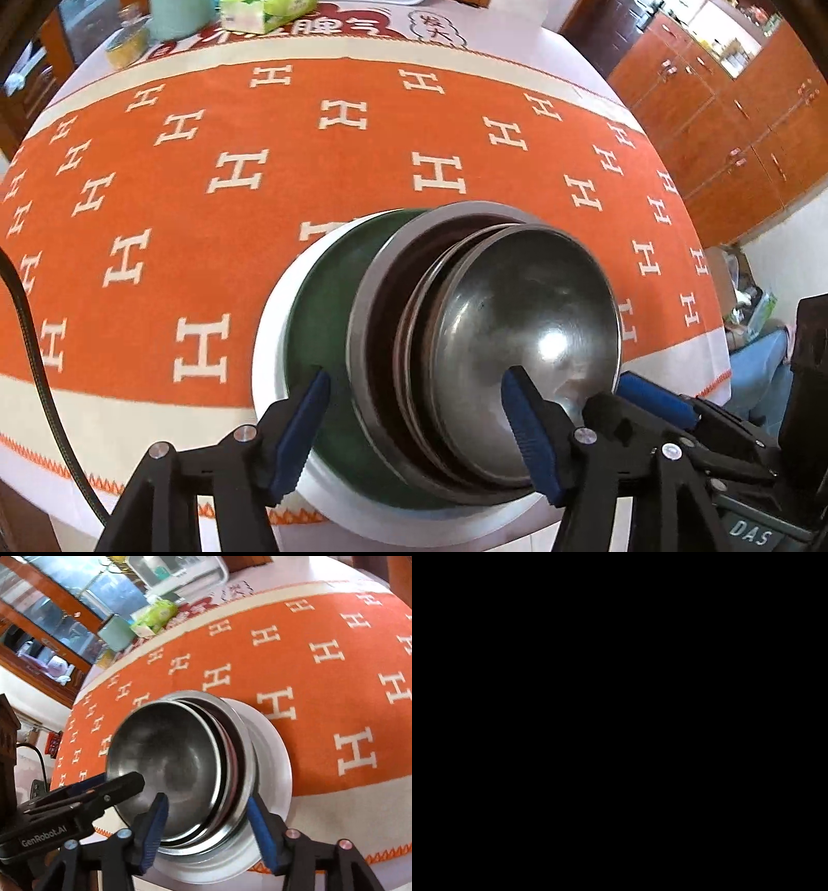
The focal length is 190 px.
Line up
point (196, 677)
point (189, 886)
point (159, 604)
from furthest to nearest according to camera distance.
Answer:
point (159, 604)
point (196, 677)
point (189, 886)

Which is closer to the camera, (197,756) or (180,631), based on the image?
(197,756)

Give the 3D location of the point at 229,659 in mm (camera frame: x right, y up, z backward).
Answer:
(40, 110, -304)

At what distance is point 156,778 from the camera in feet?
0.518

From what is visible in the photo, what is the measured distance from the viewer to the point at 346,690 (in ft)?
0.595

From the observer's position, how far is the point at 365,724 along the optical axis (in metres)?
0.153

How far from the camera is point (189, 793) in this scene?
0.446 ft

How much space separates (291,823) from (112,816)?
28.8 centimetres

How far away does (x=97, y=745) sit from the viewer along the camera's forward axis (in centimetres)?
40.3

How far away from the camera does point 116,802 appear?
0.124 metres

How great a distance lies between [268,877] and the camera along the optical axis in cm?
13.2

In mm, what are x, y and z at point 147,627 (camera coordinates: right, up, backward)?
(-177, 302, -509)

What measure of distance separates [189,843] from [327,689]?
224mm

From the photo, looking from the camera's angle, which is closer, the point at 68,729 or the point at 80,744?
the point at 80,744

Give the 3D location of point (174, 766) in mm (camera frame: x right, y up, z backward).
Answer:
(-26, -36, -152)

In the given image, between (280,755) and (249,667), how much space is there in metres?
0.154

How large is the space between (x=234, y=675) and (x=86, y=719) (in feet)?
1.629

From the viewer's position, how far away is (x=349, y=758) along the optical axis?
14.9 centimetres

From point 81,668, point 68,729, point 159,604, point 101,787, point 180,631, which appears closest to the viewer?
point 101,787

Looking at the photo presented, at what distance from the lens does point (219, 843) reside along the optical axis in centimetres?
13.5

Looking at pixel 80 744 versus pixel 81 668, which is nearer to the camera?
pixel 80 744

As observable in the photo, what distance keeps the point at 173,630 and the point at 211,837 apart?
0.516 m

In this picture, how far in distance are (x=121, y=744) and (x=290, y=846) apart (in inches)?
6.27
